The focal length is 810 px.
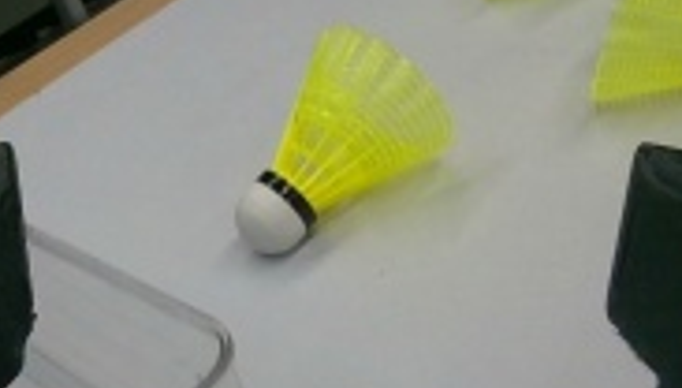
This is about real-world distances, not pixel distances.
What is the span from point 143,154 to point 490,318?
195 mm

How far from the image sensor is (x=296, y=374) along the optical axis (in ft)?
0.82

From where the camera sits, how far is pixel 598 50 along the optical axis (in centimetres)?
36.8

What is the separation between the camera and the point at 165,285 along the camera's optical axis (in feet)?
0.98

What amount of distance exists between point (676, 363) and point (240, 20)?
0.42 metres

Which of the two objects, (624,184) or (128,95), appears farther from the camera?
(128,95)

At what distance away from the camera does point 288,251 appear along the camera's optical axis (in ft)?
0.98

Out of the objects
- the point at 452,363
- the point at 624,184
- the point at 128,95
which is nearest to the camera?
the point at 452,363

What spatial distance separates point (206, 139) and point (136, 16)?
0.777 ft

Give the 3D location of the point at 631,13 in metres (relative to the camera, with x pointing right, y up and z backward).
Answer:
(0.104, 0.065, -0.304)

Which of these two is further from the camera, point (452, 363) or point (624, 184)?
point (624, 184)

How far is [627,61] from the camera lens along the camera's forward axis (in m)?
0.32

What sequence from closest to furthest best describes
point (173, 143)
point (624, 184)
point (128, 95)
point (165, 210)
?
point (624, 184)
point (165, 210)
point (173, 143)
point (128, 95)

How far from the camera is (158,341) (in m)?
0.18

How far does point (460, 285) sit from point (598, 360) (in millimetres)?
51

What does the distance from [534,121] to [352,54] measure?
87 mm

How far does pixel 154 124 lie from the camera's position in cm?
40.1

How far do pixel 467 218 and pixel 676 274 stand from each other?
0.663ft

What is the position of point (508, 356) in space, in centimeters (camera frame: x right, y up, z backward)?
(4.9, -4.8, -24.1)

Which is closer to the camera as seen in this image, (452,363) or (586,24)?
(452,363)

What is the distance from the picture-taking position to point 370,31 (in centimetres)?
43.2

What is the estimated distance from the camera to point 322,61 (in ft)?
0.98

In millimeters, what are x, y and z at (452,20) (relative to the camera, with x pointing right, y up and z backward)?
(56, 88, -423)
